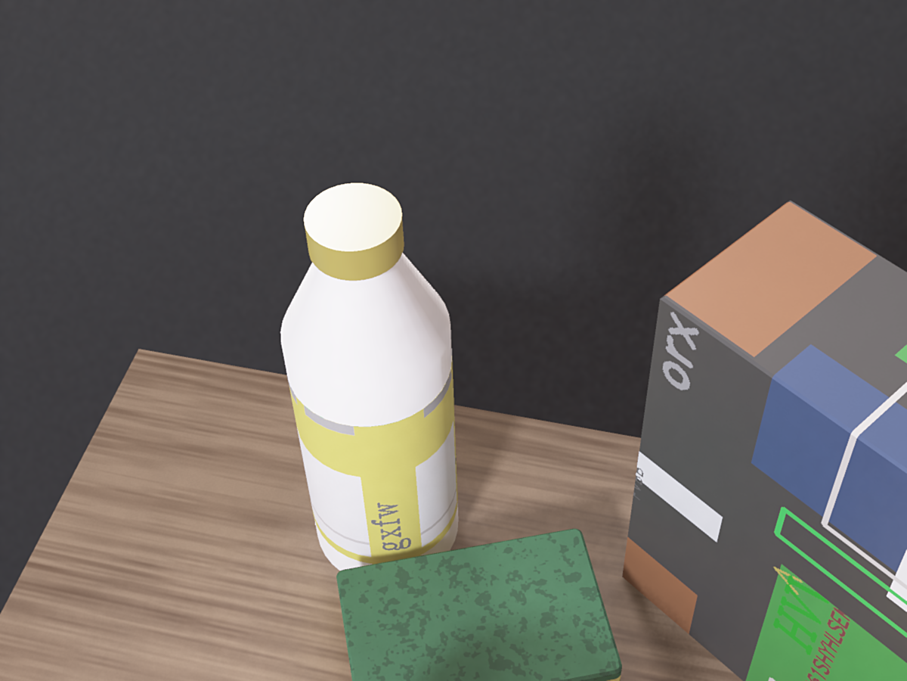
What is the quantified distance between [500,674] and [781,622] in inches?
3.82

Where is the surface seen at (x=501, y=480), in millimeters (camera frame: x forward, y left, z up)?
(548, -20, -58)

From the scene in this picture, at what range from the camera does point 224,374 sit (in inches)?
23.20

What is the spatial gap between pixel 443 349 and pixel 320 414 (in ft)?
0.15

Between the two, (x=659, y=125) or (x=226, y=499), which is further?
(x=659, y=125)

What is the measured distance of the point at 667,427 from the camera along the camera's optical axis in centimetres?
43.2

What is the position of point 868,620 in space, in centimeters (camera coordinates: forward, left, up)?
(40.4, -12.6, -8.5)

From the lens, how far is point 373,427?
0.44m

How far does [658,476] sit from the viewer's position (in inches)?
17.83

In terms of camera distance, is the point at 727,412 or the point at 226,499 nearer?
the point at 727,412

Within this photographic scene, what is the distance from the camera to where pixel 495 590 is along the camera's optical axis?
480 mm

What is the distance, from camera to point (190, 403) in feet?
1.90

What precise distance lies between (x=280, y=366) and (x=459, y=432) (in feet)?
1.18

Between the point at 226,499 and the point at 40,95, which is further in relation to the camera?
the point at 40,95

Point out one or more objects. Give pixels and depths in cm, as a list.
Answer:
- bottle (371, 385): 42.7 cm

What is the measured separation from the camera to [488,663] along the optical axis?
46.1cm

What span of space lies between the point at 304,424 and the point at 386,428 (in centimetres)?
3.3

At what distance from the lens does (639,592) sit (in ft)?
1.68
